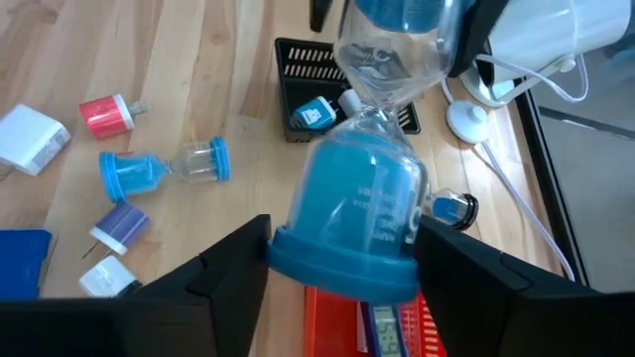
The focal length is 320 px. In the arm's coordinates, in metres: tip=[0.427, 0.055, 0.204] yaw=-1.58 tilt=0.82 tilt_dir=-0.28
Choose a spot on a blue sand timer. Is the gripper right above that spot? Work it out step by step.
Blue sand timer: pixel (362, 214)
Spot straight below the gripper: (347, 230)
Gap right in the image ≈ -0.009 m, after correcting for the viewing angle (in raw pixels, the point is right of the landing spot)
Gap up in the image ≈ -0.004 m
Image right, in the arm's axes = (cos(yaw), sin(yaw)) = (cos(-1.58), sin(-1.58)) = (-0.009, -1.000)
Image up, in the arm's axes = (-sin(yaw), cos(yaw)) = (1.000, -0.009)
Move = gap right × image right + gap up × image up = -0.009 × (-0.009, -1.000) + (-0.004) × (1.000, -0.009) = (-0.004, 0.009) m
Goal = tip + move = (0.427, 0.055) + (-0.004, 0.009) = (0.423, 0.064) m
Distance to move = √((-0.004)² + 0.009²) = 0.010 m
Lined up (within 0.02 m)? 0.010 < 0.02, so yes
